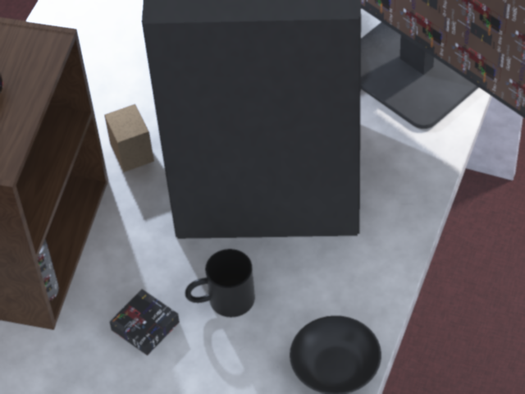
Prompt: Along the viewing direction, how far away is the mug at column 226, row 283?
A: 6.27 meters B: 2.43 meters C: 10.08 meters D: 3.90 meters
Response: B: 2.43 meters

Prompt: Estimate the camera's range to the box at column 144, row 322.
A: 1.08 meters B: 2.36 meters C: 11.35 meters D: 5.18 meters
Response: B: 2.36 meters

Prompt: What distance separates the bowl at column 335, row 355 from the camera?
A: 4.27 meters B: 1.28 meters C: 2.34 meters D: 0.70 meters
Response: C: 2.34 meters

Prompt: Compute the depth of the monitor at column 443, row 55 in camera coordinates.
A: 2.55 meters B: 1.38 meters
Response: A: 2.55 meters

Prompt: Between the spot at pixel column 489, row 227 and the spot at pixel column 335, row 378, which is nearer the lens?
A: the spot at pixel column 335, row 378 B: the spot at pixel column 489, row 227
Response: A: the spot at pixel column 335, row 378

